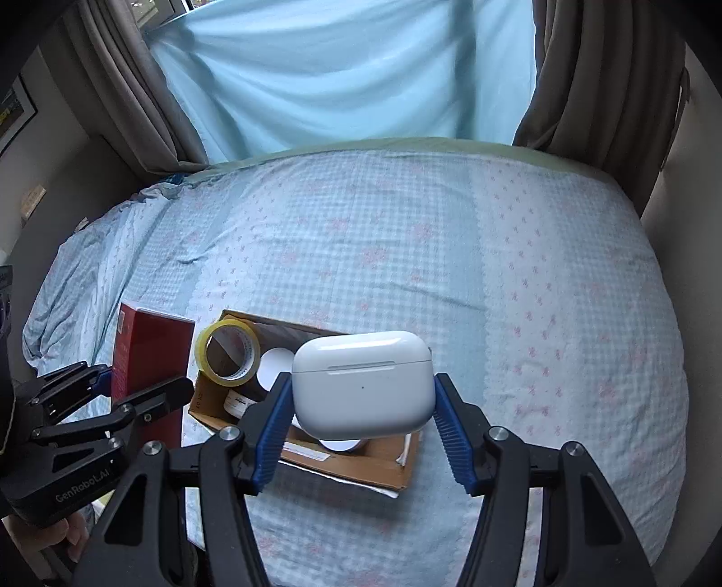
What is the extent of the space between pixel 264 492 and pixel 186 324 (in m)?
0.34

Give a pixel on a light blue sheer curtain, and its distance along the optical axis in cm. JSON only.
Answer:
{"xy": [342, 72], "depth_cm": 64.1}

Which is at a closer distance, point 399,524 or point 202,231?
point 399,524

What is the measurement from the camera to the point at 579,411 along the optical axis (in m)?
0.31

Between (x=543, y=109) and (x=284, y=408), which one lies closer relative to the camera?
(x=284, y=408)

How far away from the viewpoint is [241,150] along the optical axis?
38.69 inches

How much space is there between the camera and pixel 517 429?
0.32m

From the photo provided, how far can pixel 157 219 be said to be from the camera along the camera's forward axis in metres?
0.73

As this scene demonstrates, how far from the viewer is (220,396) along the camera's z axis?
376 millimetres

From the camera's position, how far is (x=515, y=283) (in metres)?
0.41

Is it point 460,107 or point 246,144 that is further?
point 246,144

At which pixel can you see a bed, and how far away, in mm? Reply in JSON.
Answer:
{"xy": [406, 252], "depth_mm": 481}

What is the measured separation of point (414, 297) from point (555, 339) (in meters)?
0.25

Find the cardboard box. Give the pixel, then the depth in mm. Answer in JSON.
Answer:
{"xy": [361, 465], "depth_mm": 297}

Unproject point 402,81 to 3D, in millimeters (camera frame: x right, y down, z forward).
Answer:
(129, -715, 641)

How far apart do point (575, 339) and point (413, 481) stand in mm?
338

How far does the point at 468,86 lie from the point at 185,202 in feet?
3.25

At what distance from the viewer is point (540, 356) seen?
35.9 cm

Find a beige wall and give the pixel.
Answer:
[62,128]

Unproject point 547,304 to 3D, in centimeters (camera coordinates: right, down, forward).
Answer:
(31.2, -0.9, 38.9)

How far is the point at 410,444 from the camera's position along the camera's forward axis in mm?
269
